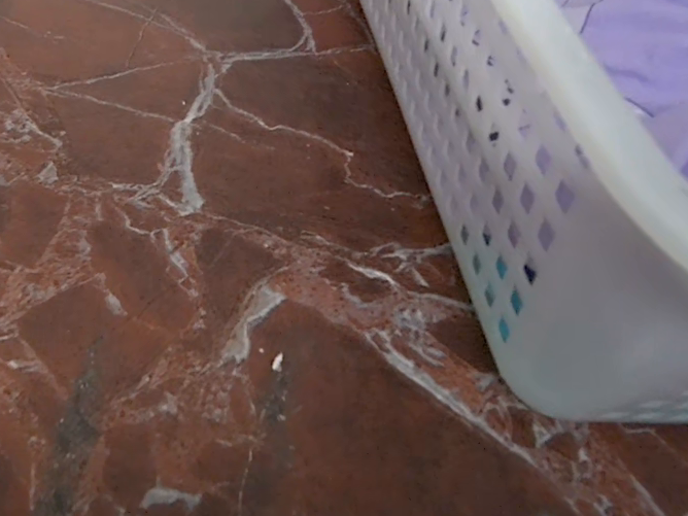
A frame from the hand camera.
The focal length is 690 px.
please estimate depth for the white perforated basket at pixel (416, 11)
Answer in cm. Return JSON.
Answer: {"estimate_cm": 24.7}
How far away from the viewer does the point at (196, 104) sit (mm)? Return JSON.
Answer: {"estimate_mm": 260}
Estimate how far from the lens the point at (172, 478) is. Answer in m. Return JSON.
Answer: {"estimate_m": 0.182}
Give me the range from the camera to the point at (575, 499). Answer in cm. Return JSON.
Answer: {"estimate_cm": 22.1}
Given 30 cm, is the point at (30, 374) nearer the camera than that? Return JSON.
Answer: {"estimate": true}
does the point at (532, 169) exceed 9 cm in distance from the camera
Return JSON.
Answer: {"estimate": true}
